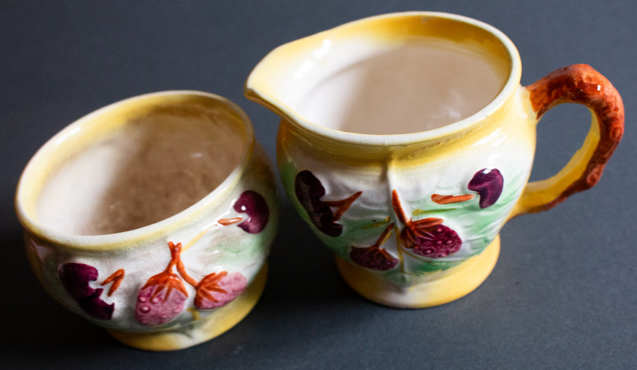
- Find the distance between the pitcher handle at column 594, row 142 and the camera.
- Around 299 mm
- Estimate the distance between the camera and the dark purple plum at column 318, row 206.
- Around 287 mm
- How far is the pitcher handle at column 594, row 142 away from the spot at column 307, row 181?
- Around 99 mm
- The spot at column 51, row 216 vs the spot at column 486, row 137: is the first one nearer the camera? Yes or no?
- No
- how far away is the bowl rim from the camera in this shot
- Around 279 mm
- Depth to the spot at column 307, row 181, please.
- Around 286 mm
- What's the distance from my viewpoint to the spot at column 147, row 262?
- Around 284 mm
